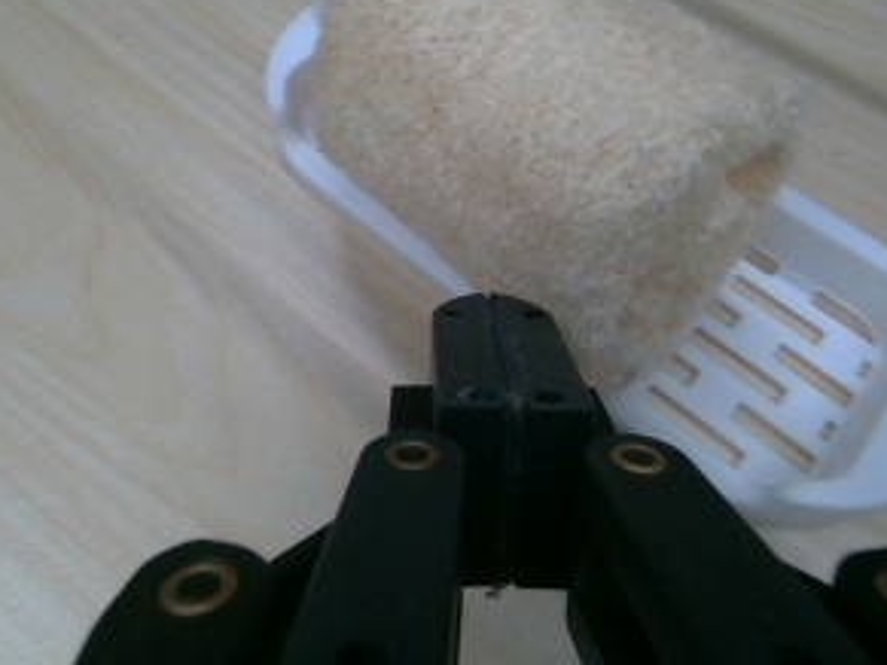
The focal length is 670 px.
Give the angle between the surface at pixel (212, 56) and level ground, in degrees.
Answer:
0
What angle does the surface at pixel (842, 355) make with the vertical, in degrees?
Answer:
89
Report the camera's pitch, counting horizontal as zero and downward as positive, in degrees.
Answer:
65
